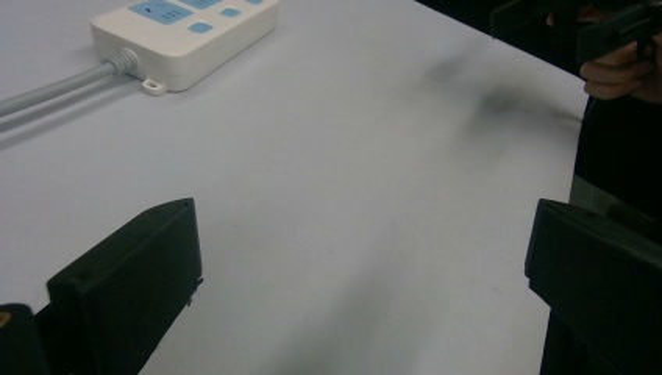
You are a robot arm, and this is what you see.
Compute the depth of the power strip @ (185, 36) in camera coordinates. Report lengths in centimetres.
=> Around 24.0 cm.
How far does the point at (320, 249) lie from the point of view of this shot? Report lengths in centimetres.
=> About 18.5 cm.
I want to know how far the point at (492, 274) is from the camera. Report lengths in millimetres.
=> The depth is 202 mm.
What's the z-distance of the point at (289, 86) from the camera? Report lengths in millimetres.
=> I'd estimate 285 mm.
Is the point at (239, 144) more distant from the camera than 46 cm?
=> No.
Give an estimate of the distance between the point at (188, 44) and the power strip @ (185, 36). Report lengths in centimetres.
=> Close to 1.0 cm.
